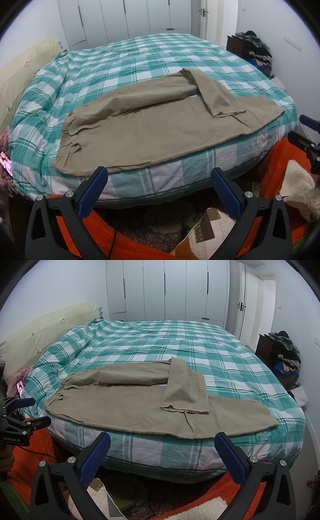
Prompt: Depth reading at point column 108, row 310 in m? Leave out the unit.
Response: 1.898

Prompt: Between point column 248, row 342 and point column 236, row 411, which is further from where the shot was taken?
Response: point column 248, row 342

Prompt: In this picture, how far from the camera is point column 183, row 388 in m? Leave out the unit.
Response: 0.398

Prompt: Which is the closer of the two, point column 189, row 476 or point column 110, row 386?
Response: point column 189, row 476

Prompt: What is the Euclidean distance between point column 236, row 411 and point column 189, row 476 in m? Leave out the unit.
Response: 0.252

